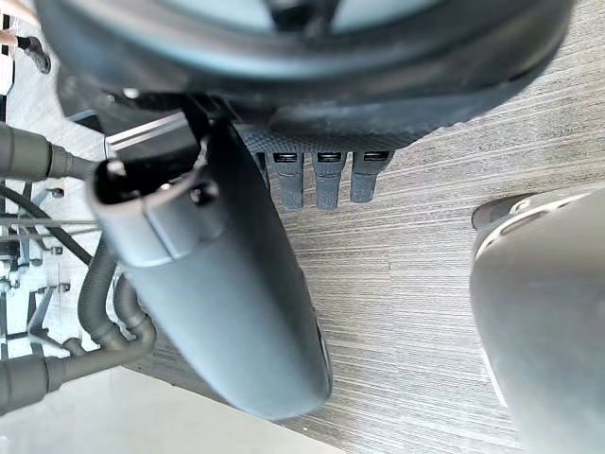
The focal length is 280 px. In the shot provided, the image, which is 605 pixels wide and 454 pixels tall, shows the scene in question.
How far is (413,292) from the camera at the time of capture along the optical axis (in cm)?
62.8

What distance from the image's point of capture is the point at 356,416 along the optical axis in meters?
0.690

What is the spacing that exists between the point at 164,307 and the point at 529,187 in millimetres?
632

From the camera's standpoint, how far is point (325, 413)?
0.733 metres

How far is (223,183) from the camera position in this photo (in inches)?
2.01

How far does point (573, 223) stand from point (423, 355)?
0.557 meters

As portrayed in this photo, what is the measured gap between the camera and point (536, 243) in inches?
5.81

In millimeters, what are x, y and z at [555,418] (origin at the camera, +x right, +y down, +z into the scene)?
(110, 83, 125)

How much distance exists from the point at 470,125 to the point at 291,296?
63.5 cm

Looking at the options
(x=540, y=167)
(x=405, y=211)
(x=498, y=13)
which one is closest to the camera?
(x=498, y=13)

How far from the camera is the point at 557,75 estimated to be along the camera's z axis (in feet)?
1.615

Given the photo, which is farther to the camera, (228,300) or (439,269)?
(439,269)

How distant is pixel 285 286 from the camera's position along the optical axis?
0.063 m

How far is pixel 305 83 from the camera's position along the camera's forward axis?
0.048 metres

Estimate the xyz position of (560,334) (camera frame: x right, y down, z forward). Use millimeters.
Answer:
(111, 45, 124)

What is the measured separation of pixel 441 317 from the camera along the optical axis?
0.598m

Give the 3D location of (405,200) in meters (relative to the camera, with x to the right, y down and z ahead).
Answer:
(0.218, -0.069, 0.634)

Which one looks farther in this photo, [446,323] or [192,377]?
[192,377]

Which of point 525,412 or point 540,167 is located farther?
point 540,167

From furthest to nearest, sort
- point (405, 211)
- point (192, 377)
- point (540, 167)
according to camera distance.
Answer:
point (192, 377) → point (405, 211) → point (540, 167)

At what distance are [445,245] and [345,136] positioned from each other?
0.583 meters

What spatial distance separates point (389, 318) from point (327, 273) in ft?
0.601
